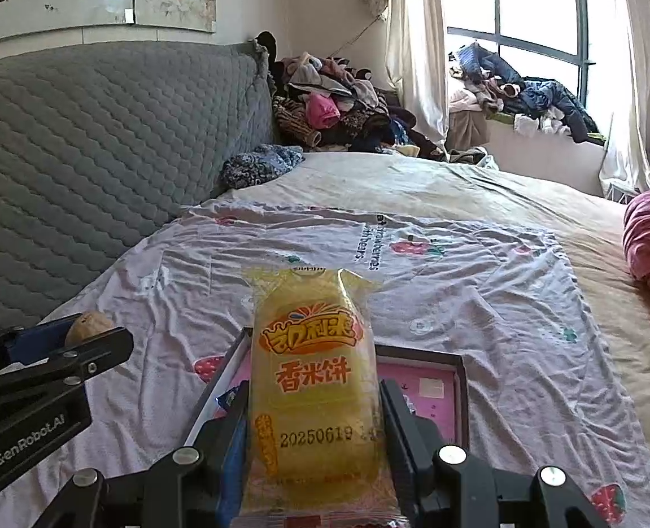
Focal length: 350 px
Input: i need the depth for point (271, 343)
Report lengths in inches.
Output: Close to 4.4 inches.
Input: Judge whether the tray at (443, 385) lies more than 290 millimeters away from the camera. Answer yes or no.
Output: yes
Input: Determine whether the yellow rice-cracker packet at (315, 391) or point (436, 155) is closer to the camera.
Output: the yellow rice-cracker packet at (315, 391)
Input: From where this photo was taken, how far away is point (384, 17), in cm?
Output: The depth is 200.5 centimeters.
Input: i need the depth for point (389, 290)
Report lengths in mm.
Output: Somewhere near 578 millimeters.
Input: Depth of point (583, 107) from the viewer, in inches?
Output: Looks like 82.7 inches.
